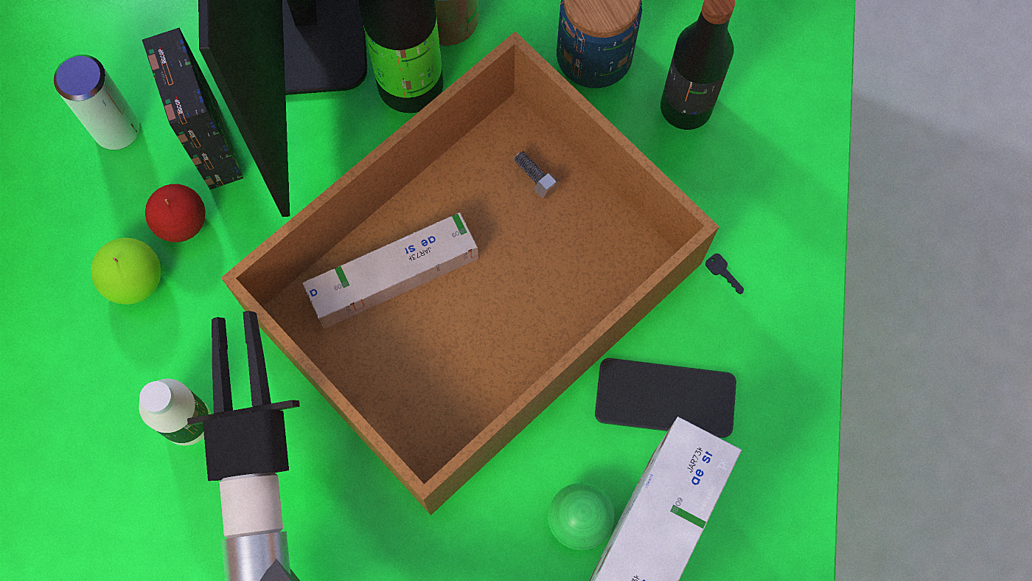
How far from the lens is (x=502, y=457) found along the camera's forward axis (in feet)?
4.260

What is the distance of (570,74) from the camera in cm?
140.9

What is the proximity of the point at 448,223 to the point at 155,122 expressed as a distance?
14.39 inches

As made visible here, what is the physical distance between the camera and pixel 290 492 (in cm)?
128.6

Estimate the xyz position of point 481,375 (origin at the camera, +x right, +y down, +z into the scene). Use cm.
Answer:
(-3.6, 9.1, 132.1)

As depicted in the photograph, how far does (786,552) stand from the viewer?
4.173ft

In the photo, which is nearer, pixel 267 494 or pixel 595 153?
pixel 267 494

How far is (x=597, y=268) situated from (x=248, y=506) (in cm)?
46.9

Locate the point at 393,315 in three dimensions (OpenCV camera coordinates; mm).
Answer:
(-133, 27, 1339)

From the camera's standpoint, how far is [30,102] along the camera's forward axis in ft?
4.636

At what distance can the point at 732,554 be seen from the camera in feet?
4.170

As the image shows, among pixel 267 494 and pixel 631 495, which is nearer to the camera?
pixel 267 494

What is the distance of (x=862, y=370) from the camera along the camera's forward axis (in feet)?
6.559

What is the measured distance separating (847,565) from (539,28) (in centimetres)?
98.9

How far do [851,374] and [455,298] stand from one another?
2.948 feet

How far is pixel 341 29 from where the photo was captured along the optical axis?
1432 mm

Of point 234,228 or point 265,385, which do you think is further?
point 234,228
